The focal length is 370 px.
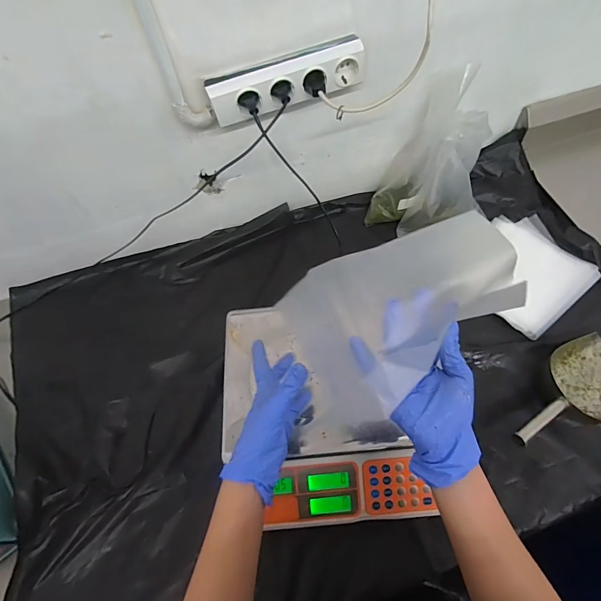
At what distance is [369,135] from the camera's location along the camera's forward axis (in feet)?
2.409

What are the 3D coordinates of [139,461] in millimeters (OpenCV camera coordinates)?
(-252, 255, 594)

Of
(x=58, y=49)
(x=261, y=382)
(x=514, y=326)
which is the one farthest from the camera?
(x=514, y=326)

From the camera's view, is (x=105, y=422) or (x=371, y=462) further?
(x=105, y=422)

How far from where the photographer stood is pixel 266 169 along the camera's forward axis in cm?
71.1

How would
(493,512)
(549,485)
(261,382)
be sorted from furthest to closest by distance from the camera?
(549,485) > (261,382) > (493,512)

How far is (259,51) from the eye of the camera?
1.781ft

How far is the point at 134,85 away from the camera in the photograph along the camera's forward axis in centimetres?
54.2

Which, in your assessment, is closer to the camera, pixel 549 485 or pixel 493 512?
pixel 493 512

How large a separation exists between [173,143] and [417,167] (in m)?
0.440

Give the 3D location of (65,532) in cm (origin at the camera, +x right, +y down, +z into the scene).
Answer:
(-34.4, 34.2, 55.9)

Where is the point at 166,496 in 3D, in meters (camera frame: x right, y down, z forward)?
(-0.202, 0.299, 0.571)

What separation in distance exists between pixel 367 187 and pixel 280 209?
0.650 ft

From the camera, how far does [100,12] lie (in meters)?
0.465

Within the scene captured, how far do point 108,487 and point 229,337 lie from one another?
0.301m

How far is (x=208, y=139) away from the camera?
638 mm

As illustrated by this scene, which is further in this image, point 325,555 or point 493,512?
point 325,555

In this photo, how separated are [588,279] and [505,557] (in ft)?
1.962

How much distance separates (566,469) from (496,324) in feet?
0.863

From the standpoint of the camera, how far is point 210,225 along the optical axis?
80.5cm

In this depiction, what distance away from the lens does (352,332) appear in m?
0.349

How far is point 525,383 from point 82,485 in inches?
29.08

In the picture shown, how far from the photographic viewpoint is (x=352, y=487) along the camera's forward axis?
20.02 inches
